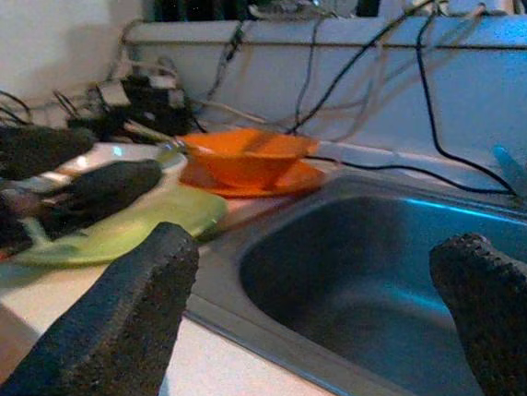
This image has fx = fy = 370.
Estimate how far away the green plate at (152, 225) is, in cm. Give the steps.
True size ≈ 16.9 cm
Edges: (55, 266), (220, 197)
Size in pixels = sqrt((220 - 55)^2 + (266 - 197)^2) = 179 px
Distance = focal length * true size / size in pixels = 370 * 16.9 / 179 = 34.9 cm
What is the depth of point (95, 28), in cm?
80.1
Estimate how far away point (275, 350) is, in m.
0.22
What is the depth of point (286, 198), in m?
0.48
